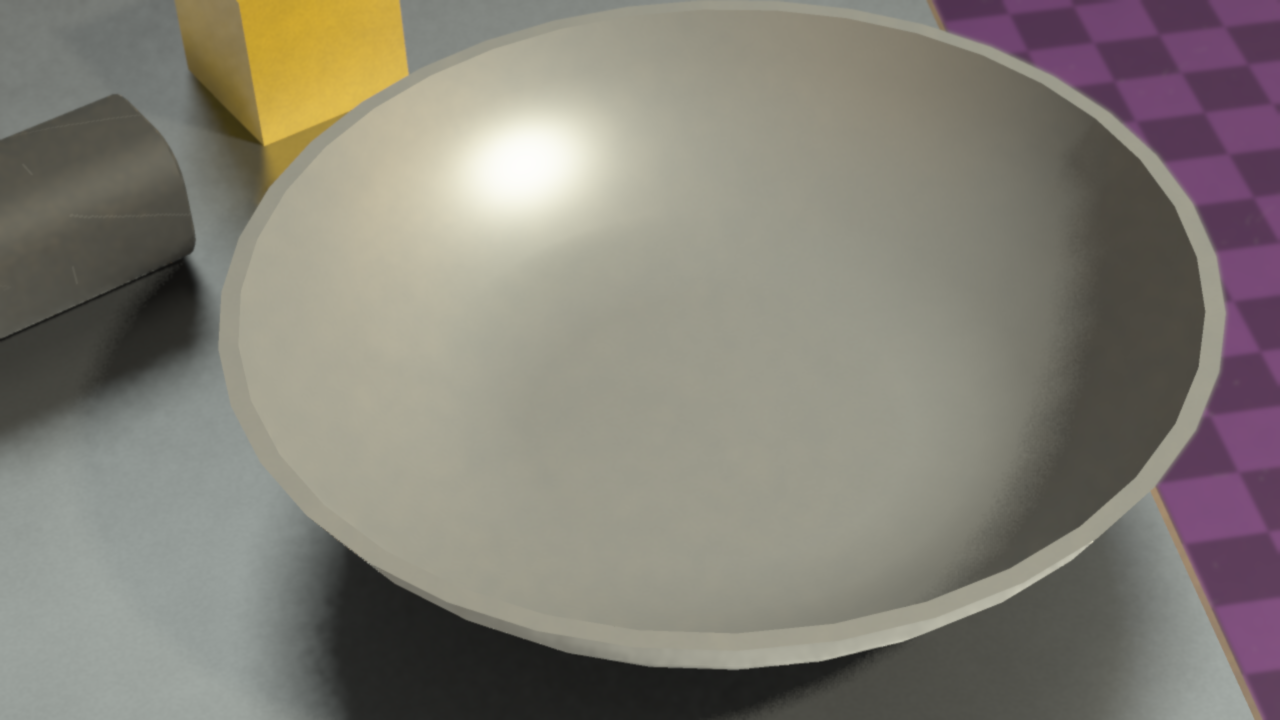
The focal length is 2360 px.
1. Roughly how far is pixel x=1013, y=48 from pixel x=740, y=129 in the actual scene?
Straight line: 1502 millimeters.
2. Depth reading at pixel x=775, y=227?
It's about 414 millimeters away.
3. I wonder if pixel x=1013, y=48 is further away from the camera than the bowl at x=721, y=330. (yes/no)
yes
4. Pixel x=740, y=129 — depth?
419 millimeters.
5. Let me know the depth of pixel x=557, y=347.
About 397 millimeters from the camera.
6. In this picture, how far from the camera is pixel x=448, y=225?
Somewhere near 404 millimeters.
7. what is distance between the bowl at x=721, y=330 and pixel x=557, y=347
Somewhere around 28 millimeters.
